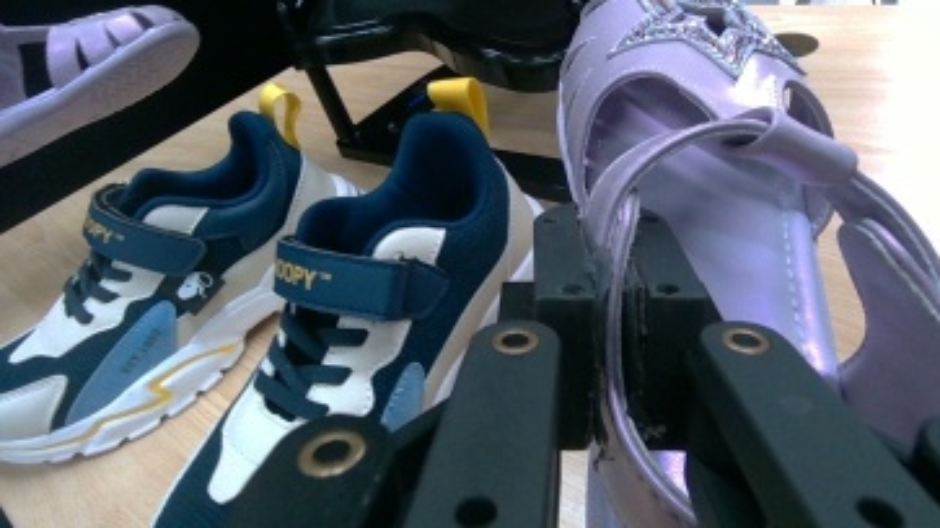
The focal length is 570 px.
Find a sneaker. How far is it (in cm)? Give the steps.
Pixel: (135, 340)
Edges: (92, 256), (229, 363)
Size in pixels = √((229 − 92)² + (363 − 256)²) = 174 px
Real size ≈ 8.4 cm
Depth = focal length × real size ÷ size in pixels = 570 × 8.4 ÷ 174 = 27.5 cm
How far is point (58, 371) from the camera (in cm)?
26.3
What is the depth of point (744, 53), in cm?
12.8
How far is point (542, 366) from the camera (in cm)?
6.7
